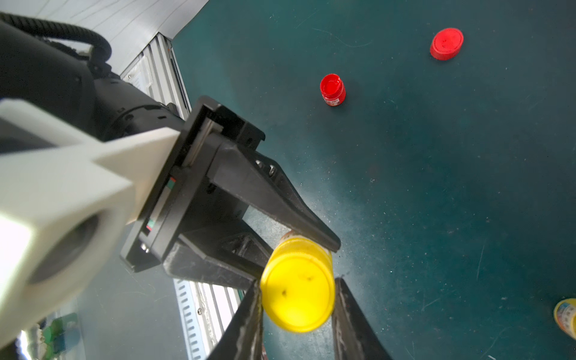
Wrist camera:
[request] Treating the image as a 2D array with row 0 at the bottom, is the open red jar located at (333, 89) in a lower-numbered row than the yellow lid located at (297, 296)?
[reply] no
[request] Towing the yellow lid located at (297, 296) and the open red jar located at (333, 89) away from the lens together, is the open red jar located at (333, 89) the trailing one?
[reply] no
